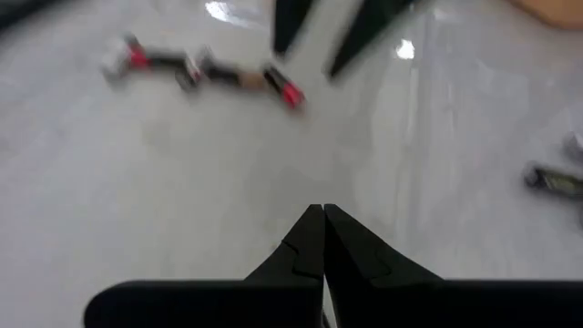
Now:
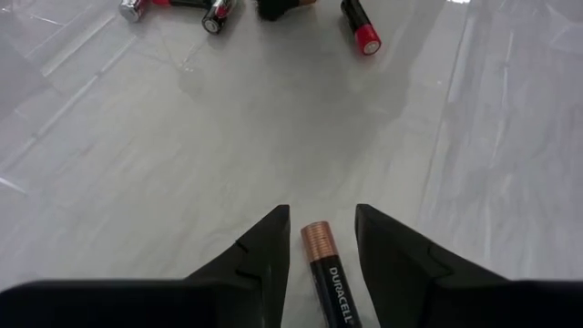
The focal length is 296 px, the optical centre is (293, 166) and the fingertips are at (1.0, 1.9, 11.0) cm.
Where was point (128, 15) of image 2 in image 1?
[109, 75]
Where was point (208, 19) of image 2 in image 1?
[184, 80]
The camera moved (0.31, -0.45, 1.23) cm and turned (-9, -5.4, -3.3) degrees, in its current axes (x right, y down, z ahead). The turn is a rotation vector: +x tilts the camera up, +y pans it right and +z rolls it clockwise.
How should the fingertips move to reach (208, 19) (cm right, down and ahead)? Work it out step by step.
Match in image 1: (184, 80)
Lens distortion: small
Corrected for the turn = (184, 80) rotated by (9, 5.4, 3.3) degrees = (216, 24)
Disparity in x = 216 − 208 = 8 px, too small to triangulate
Depth ≈ 20.4 cm
Right of the camera = (x − centre x) × depth ÷ focal length = (208 − 293) × 20.4 ÷ 296 = -5.9 cm
Down from the camera = (y − centre y) × depth ÷ focal length = (19 − 166) × 20.4 ÷ 296 = -10.1 cm
Offset = (right, down, depth) − fingertips = (-5.9, -10.1, 20.4) − (1.0, 1.9, 11.0) = (-6.9, -12.0, 9.4) cm
Between the fingers? no
